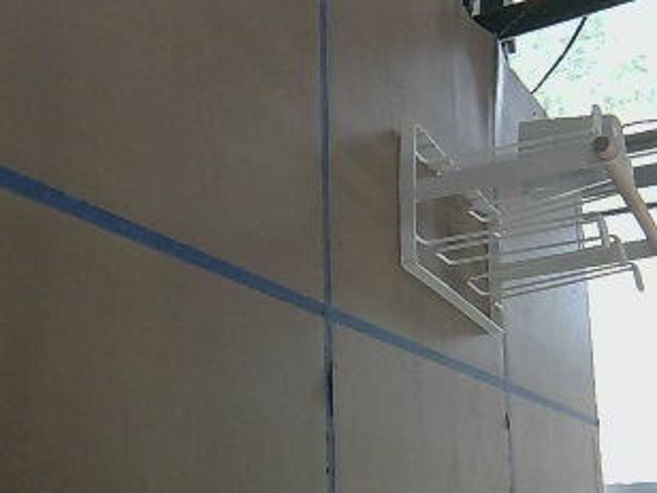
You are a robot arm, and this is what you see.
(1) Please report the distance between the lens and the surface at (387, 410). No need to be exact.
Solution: 78 centimetres
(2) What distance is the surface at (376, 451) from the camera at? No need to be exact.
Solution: 74 centimetres
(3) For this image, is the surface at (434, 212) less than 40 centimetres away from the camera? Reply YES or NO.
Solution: NO
